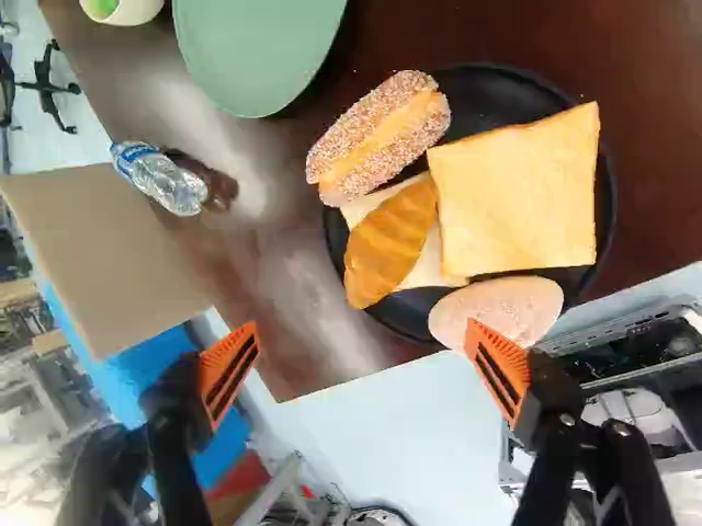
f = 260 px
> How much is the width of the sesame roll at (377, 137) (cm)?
That'd be about 6.1 cm.
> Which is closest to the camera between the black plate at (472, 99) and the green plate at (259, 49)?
It looks like the black plate is nearer.
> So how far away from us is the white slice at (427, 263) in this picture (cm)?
The white slice at (427, 263) sits about 25.0 cm away.
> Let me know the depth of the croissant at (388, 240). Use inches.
Somewhere near 8.7 in.
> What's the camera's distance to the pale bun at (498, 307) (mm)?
Roughly 197 mm from the viewpoint.
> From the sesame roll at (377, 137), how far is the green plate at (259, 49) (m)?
About 0.207 m.
